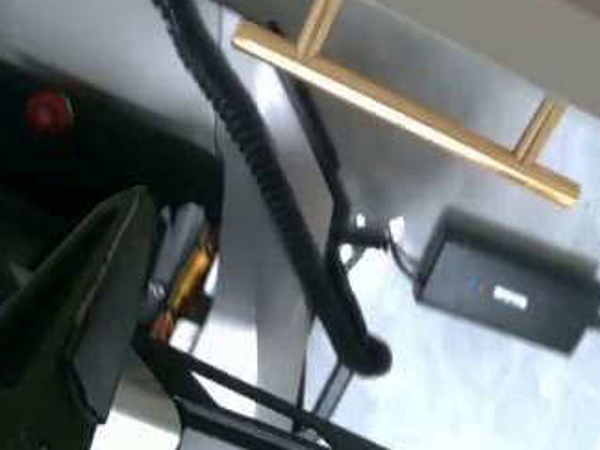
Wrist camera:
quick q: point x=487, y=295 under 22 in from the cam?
no
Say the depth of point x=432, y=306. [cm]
About 76.3 cm.
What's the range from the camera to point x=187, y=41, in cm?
I'd say 46.6 cm.
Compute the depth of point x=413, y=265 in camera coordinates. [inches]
Point x=413, y=265 sits about 30.6 in away.
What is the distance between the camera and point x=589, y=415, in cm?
Depth: 79.1 cm.
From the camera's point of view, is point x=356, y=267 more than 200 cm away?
no
